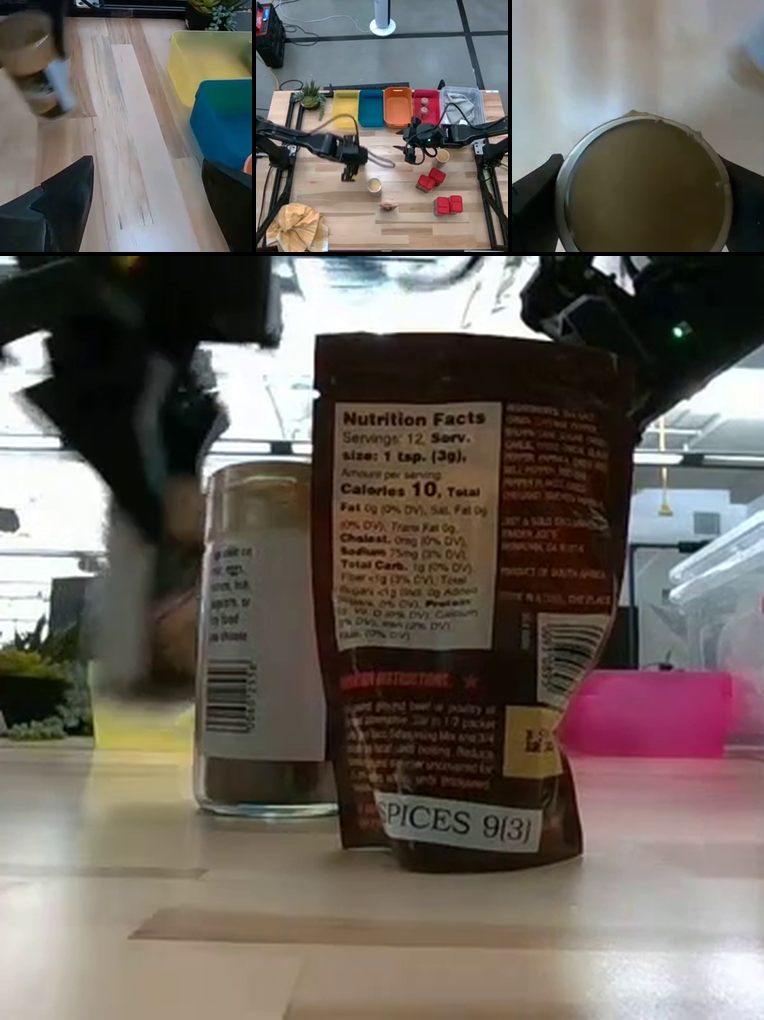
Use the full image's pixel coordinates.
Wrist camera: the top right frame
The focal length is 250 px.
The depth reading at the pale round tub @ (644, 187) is 7.7 centimetres.
